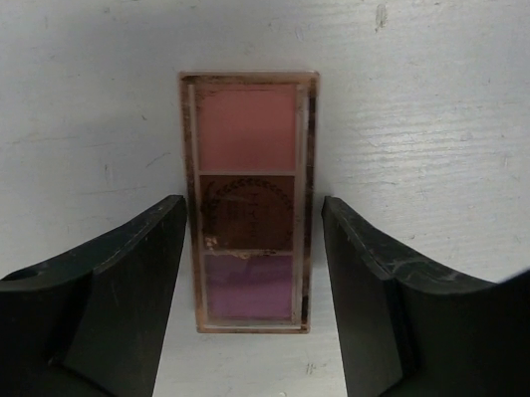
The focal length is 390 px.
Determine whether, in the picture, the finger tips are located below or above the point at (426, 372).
Above
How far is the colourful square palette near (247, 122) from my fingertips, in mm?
Approx. 32 millimetres
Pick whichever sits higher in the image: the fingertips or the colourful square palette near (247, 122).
The colourful square palette near (247, 122)
